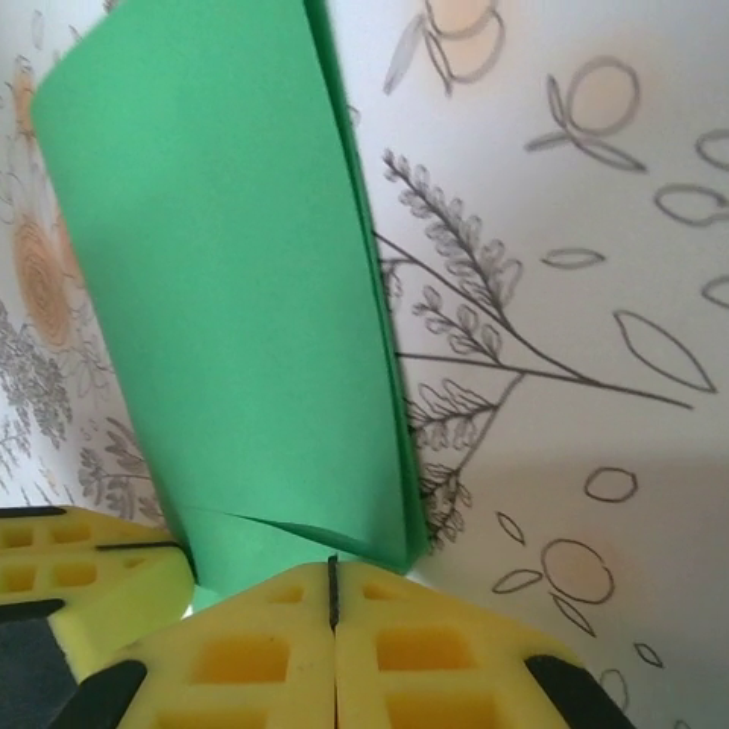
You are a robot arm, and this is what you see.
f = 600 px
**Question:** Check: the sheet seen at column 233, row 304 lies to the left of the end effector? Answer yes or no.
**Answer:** yes

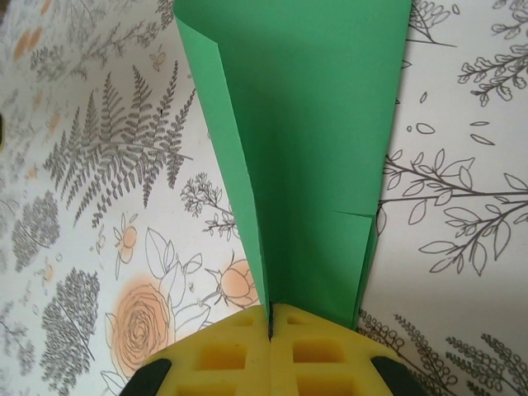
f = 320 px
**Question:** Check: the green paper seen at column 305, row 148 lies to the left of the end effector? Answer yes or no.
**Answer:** no

